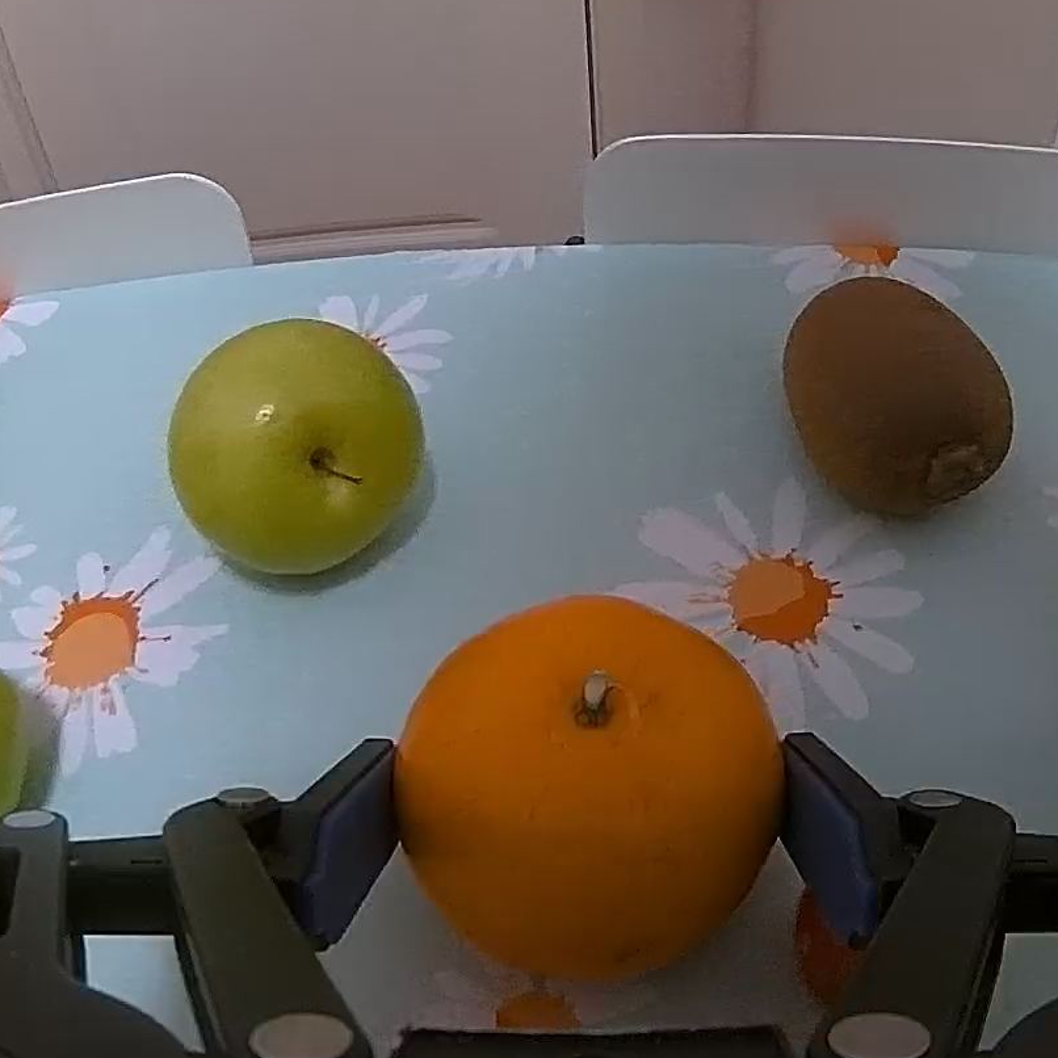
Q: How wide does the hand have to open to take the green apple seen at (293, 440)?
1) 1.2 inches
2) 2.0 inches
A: 2
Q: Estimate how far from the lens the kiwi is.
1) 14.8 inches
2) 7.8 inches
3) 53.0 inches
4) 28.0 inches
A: 2
